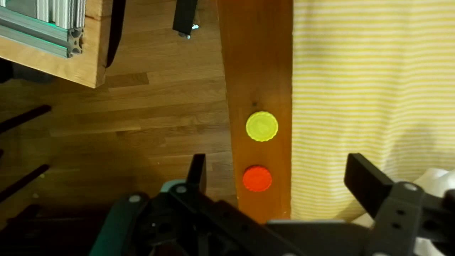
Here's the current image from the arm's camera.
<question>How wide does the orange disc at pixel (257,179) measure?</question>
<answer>It measures about 3.3 cm.</answer>
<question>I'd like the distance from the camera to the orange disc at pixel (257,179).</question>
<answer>29.2 cm, roughly.</answer>
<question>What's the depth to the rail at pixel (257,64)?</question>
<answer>It's 24.0 cm away.</answer>
